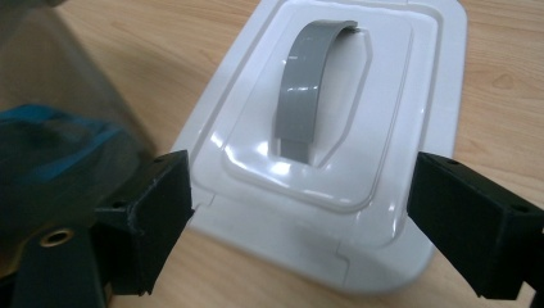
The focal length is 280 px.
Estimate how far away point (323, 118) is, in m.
0.19
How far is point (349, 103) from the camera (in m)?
0.19
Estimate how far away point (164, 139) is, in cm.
21.0
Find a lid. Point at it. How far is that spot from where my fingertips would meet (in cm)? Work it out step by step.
Where the fingertips would meet: pixel (293, 170), depth: about 11.2 cm
Lid: pixel (329, 100), depth: about 19.4 cm
Forward = object depth - fingertip depth = 19.4 - 11.2 = 8.2 cm
Right of the fingertips: about 3.1 cm
Down from the fingertips: about -4.3 cm
Distance = sqrt(forward^2 + right^2 + down^2) = sqrt(8.2^2 + 3.1^2 + (-4.3)^2) = 9.8 cm
